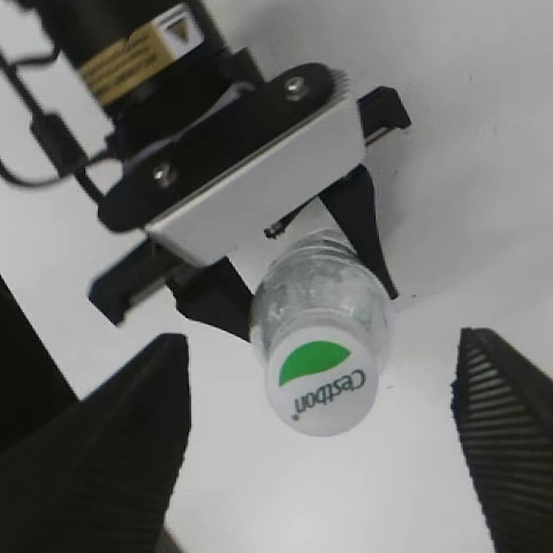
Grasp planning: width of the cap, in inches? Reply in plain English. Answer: The cap measures 1.2 inches across.
